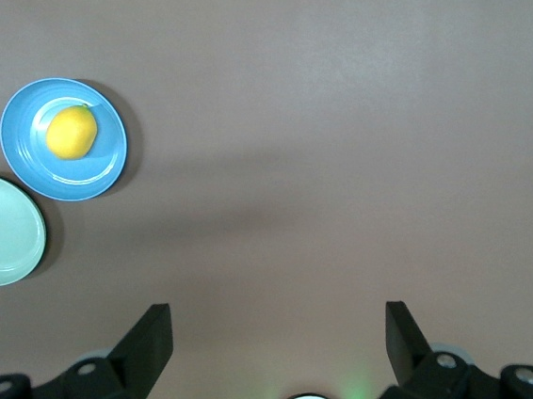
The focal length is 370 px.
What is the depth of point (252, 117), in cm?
59.7
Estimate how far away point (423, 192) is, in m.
0.624
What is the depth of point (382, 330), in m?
0.671
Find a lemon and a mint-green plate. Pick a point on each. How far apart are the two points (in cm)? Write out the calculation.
Lemon: pixel (72, 130), depth ≈ 54.0 cm
Mint-green plate: pixel (22, 220), depth ≈ 62.0 cm
Offset in the image plane ≈ 20.1 cm
Depth offset = 62.0 - 54.0 = 8.0 cm
Total distance = √(offset in the image plane² + depth offset²) = √(20.1² + 8.0²) = 21.6 cm
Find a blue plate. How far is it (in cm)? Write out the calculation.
Location: (82, 178)
Edges: (17, 92), (110, 186)
Size in pixels = √((110 - 17)² + (186 - 92)²) = 132 px
Real size ≈ 19.6 cm
Depth = focal length × real size / size in pixels = 370 × 19.6 / 132 = 54.9 cm
